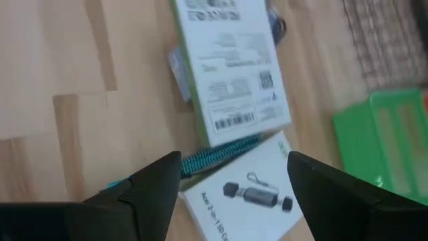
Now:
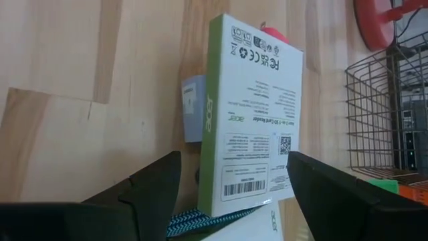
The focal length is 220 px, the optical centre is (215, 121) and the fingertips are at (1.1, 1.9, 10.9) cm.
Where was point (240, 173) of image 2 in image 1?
[227, 110]
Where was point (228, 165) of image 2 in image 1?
[214, 106]
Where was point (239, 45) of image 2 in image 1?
[195, 11]
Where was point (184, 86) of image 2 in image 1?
[170, 59]
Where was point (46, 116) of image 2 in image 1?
[79, 109]
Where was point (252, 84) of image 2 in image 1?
[217, 39]
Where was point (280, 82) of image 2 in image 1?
[245, 29]
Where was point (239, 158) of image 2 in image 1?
[223, 99]
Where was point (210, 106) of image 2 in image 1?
[187, 66]
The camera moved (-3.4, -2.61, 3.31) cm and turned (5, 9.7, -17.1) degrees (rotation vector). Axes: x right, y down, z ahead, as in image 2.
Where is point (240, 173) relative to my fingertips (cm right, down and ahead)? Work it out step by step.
In image 1: (227, 110)
Lens distortion: small
Without the rotation = (227, 110) rotated by (-5, -9.7, 17.1) degrees = (190, 127)
Shift in x = 190 - 240 = -50 px
Pixels from centre = 190 - 215 = -25 px
Depth = (focal length * move right - pixels from centre * move ahead) / shift = (220 * (-3.4) - (-25) * 3.31) / (-50) = (-748 - (-82.75)) / (-50) = -665.25 / (-50) = 13.3 cm
Right of the camera = (x - centre x) * depth / focal length = (240 - 215) * 13.3 / 220 = 1.5 cm
Down from the camera = (y - centre y) * depth / focal length = (173 - 121) * 13.3 / 220 = 3.1 cm
Offset = (right, down, depth) - fingertips = (1.5, 3.1, 13.3) - (1.1, 1.9, 10.9) = (0.4, 1.2, 2.4) cm
Is that point where the fingertips would close? no
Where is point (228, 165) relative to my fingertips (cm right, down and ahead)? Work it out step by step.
In image 1: (214, 106)
Lens distortion: small
Without the rotation = (214, 106) rotated by (-5, -9.7, 17.1) degrees = (179, 120)
Shift in x = 179 - 228 = -49 px
Pixels from centre = 179 - 215 = -36 px
Depth = (focal length * move right - pixels from centre * move ahead) / shift = (220 * (-3.4) - (-36) * 3.31) / (-49) = (-748 - (-119.16)) / (-49) = -628.84 / (-49) = 12.8 cm
Right of the camera = (x - centre x) * depth / focal length = (228 - 215) * 12.8 / 220 = 0.8 cm
Down from the camera = (y - centre y) * depth / focal length = (165 - 121) * 12.8 / 220 = 2.6 cm
Offset = (right, down, depth) - fingertips = (0.8, 2.6, 12.8) - (1.1, 1.9, 10.9) = (-0.3, 0.7, 1.9) cm
Is that point where the fingertips would close? no
